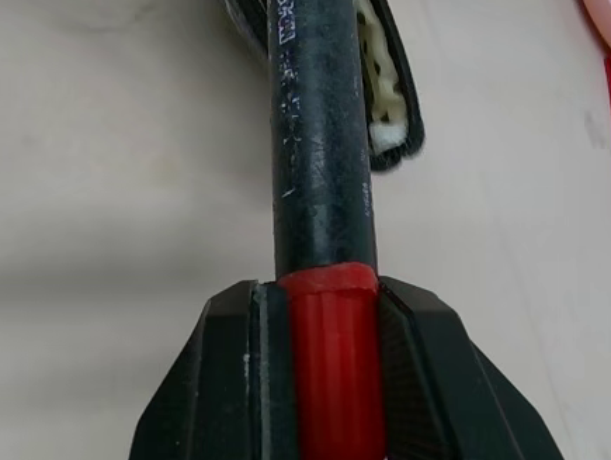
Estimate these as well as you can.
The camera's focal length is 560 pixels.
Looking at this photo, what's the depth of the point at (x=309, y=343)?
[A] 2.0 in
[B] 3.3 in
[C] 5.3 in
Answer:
B
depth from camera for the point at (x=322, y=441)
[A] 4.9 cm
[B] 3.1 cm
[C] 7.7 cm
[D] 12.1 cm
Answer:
C
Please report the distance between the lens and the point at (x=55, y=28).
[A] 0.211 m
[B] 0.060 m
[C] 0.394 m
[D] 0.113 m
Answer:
A
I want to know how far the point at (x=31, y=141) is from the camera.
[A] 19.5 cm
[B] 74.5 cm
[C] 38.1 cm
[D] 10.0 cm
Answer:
A
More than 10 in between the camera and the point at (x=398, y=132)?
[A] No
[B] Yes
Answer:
A
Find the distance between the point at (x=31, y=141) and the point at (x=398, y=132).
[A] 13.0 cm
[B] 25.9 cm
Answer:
A
